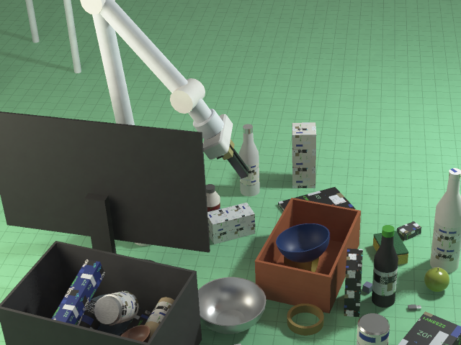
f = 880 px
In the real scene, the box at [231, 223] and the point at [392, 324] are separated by 2 feet, point to point.
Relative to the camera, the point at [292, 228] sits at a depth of 8 feet.
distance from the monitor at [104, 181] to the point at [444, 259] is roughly 3 feet
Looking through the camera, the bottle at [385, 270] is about 7 feet away.
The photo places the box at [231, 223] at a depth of 8 feet.
